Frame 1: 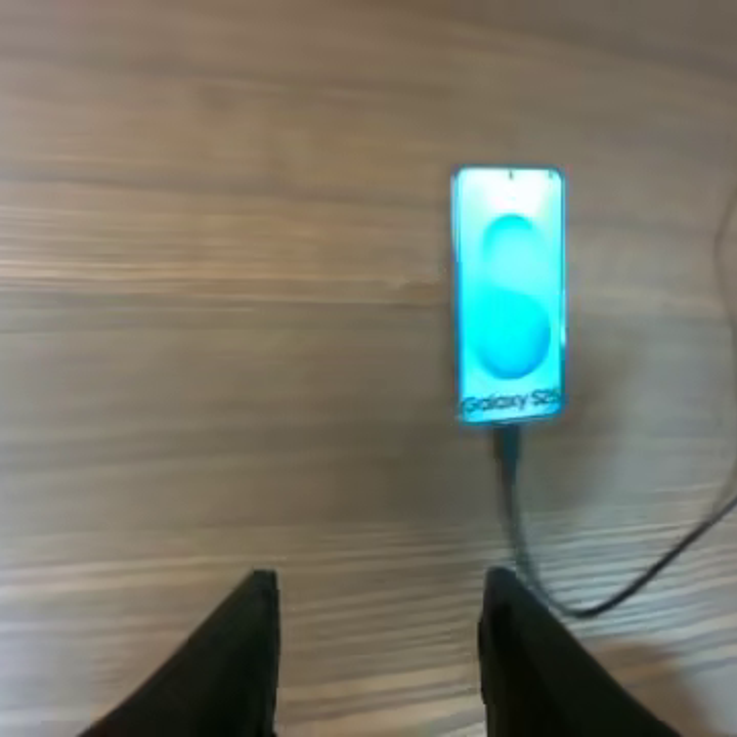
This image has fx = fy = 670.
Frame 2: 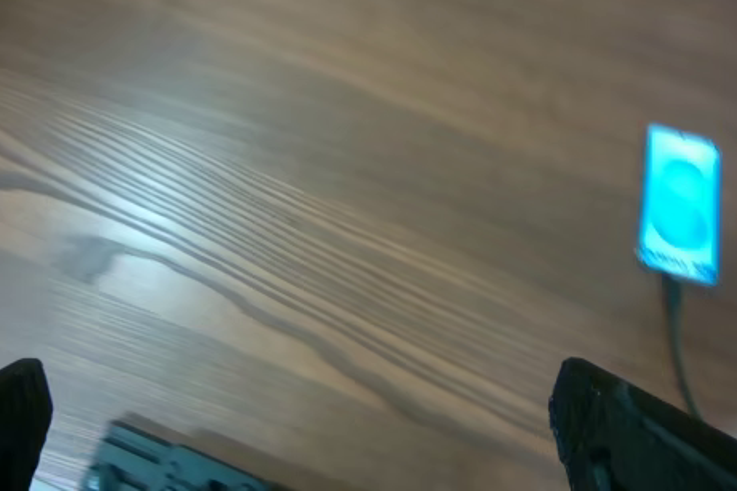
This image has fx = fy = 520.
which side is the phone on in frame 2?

Right.

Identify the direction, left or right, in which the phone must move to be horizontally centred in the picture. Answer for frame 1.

Left.

